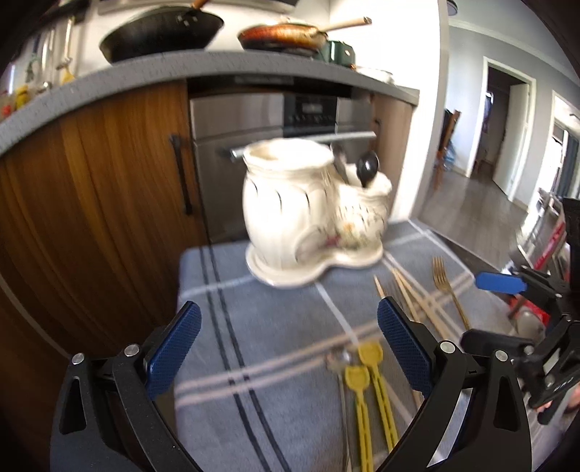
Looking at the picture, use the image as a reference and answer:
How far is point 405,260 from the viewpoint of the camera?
0.307 meters

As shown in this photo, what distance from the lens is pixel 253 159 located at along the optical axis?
7.11 inches

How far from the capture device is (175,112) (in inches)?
11.12

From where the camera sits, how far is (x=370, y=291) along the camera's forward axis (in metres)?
0.263

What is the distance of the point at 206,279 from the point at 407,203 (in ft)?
3.790

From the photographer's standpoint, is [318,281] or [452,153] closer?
[318,281]

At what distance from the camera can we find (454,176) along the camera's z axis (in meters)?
2.456

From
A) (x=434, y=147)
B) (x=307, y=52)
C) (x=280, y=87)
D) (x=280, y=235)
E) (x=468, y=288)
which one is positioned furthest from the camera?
(x=434, y=147)

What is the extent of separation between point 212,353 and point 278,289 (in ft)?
0.358

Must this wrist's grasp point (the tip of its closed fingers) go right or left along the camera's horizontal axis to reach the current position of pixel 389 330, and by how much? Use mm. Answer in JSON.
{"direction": "right", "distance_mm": 49}

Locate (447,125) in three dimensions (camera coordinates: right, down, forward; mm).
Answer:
(1476, -1071, 1507)

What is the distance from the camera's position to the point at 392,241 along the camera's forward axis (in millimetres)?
345

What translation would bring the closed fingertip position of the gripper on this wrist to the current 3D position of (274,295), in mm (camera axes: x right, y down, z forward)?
(-18, 30, 126)

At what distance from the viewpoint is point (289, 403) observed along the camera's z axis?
157 mm

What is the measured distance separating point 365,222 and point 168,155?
0.319m

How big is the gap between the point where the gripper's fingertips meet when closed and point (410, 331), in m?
0.073

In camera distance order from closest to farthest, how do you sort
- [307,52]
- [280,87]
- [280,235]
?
[280,235]
[280,87]
[307,52]

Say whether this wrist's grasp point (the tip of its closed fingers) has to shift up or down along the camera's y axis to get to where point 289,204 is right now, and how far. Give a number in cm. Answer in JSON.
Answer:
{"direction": "up", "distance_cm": 6.5}

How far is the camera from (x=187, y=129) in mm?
312

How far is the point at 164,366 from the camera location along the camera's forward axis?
65 millimetres

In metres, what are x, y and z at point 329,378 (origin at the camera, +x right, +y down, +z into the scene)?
(0.037, 0.128, 0.177)

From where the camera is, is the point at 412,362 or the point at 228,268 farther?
the point at 228,268

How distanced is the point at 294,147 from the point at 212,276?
187 mm

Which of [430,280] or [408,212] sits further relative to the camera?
[408,212]

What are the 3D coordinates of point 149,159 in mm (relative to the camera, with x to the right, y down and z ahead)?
(-227, -129, 291)

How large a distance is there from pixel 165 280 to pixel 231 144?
31.1 cm
